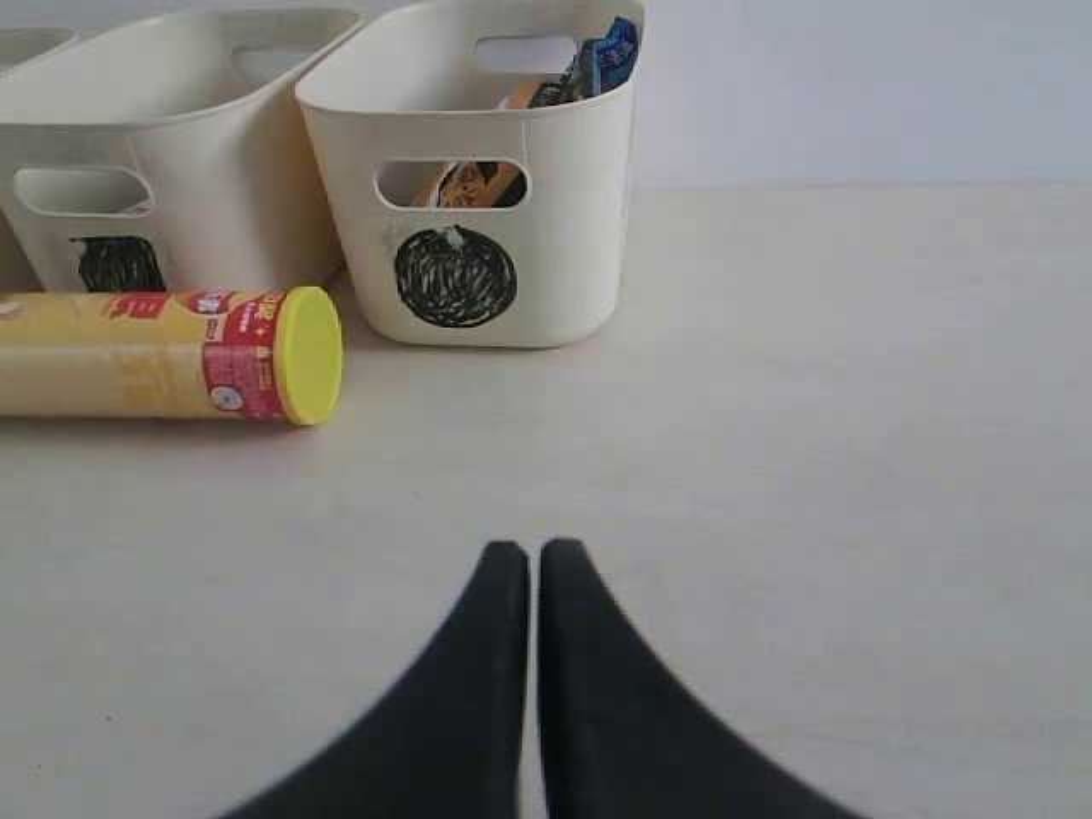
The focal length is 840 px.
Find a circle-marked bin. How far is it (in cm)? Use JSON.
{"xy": [406, 92], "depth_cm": 59.8}
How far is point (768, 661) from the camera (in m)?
0.31
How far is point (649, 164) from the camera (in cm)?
66.0
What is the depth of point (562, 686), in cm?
8.1
